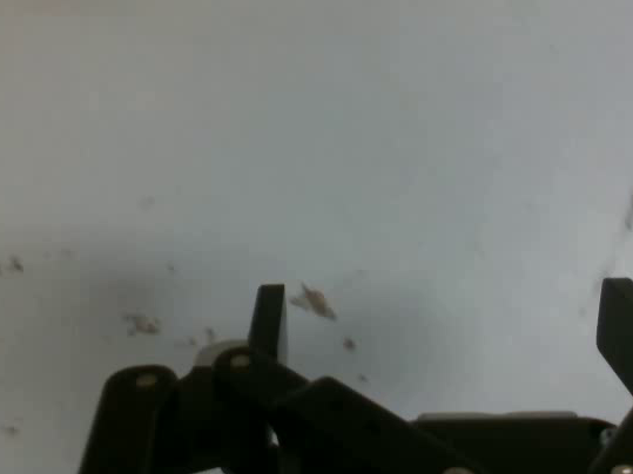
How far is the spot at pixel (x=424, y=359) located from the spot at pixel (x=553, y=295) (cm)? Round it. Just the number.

6

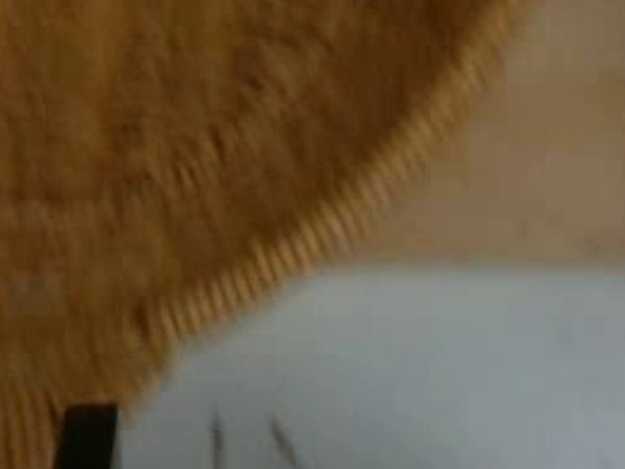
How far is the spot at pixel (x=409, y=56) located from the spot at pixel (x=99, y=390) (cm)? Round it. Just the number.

10

